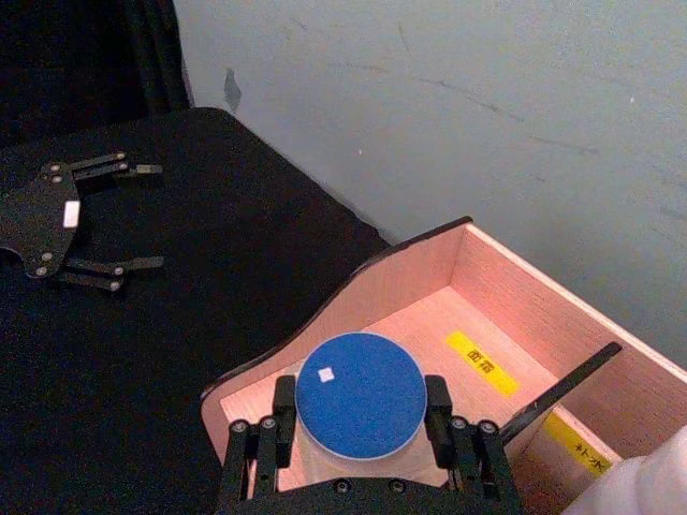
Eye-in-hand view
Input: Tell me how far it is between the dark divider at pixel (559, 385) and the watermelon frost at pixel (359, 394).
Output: about 9.8 centimeters
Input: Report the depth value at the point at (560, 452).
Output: about 18.9 centimeters
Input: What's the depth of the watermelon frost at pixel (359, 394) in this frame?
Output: about 15.0 centimeters
